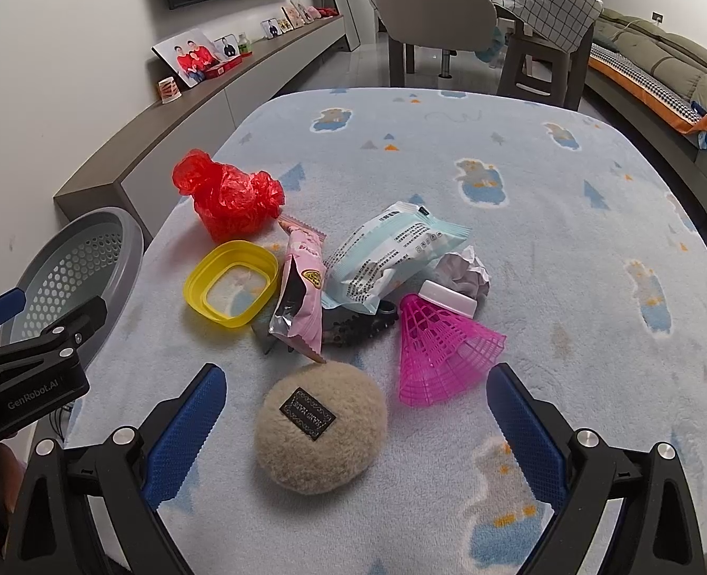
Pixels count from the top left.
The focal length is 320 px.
[INFO] which nearer the point at (407, 305) or the point at (520, 409): The point at (520, 409)
[INFO] estimated depth of the point at (435, 333): 18.4 centimetres
[INFO] front-most of the point at (359, 186), the point at (487, 422): The point at (487, 422)
[INFO] the point at (425, 189) depth from viewpoint: 30.7 centimetres
[INFO] range to the point at (191, 194): 24.6 centimetres
[INFO] the point at (435, 333) ↔ the point at (520, 409) distance: 10.2 centimetres
